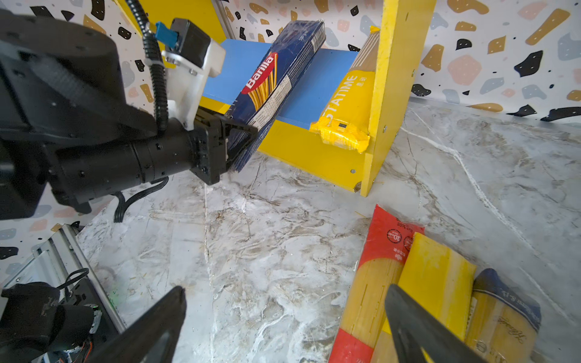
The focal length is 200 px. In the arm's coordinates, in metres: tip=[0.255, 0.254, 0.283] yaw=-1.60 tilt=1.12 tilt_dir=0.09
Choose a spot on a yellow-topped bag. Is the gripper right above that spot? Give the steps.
Yellow-topped bag: at (342, 126)
Going straight down, the gripper lands at: (329, 325)
Error right in the picture ≈ 0.056 m
Error up in the picture ≈ 0.195 m
Picture right, in the arm's axes = (cos(yaw), sin(yaw)) = (cos(-1.60), sin(-1.60)) = (-0.029, -1.000)
Picture up, in the arm's axes = (-sin(yaw), cos(yaw)) = (1.000, -0.029)
Move = error right · picture right + error up · picture up = 0.056 · (-0.029, -1.000) + 0.195 · (1.000, -0.029) = (0.193, -0.062) m
Target = tip + move = (0.255, 0.254) + (0.193, -0.062) = (0.448, 0.192) m
Length of the move = √(0.193² + (-0.062)²) = 0.203 m
Lined up (within 0.02 m)? 0.203 ≥ 0.02, so no
